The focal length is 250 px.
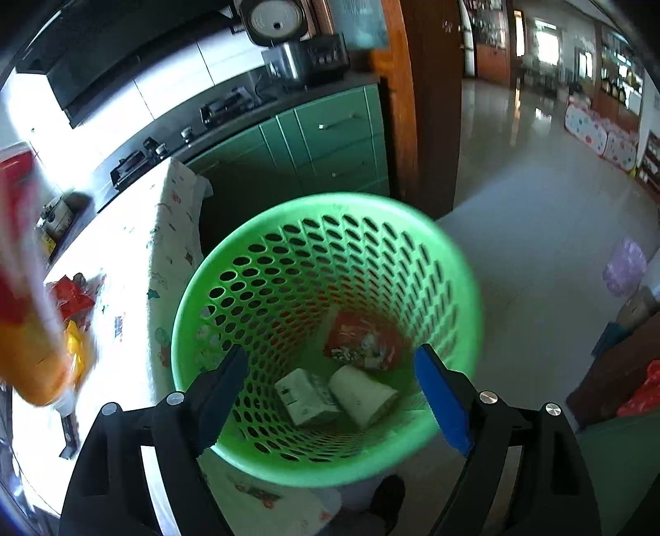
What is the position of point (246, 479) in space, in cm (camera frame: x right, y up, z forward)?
(-8.2, -19.8, 18.6)

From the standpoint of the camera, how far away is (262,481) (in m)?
0.193

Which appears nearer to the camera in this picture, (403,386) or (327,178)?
(403,386)

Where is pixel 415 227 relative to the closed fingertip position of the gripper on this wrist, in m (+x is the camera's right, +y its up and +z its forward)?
(0.081, 0.087, 0.099)

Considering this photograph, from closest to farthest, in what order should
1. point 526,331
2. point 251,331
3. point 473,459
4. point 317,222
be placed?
point 473,459, point 317,222, point 251,331, point 526,331

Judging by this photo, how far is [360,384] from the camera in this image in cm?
32.5

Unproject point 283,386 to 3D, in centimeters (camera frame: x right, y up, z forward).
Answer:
(-5.7, -13.2, 29.5)

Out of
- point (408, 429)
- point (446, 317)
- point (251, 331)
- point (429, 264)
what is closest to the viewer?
point (408, 429)

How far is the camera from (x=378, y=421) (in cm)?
29.8

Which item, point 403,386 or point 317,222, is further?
point 403,386

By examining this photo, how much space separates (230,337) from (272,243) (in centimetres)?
12.2

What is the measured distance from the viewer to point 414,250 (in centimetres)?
24.5

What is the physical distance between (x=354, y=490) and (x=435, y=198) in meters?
1.265

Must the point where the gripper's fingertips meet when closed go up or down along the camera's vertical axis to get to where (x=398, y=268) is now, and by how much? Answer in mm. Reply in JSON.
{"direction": "up", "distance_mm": 51}

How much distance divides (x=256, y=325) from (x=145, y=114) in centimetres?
121.4

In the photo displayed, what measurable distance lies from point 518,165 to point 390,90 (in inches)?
55.78

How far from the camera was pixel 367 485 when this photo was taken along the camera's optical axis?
2.073ft

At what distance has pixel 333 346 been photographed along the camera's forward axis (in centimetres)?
38.7

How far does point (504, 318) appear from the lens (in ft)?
2.817

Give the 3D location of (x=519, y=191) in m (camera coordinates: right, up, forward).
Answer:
(1.240, 0.578, 1.241)

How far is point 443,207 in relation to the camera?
3.874 ft

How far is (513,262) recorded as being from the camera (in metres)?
0.991

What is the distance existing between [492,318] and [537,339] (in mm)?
237

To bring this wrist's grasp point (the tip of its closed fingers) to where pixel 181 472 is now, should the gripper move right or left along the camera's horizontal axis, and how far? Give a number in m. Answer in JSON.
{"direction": "left", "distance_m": 0.036}

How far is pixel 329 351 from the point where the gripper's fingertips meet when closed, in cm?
26.7

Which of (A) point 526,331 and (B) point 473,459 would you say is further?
(A) point 526,331

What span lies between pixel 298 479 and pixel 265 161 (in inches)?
33.38
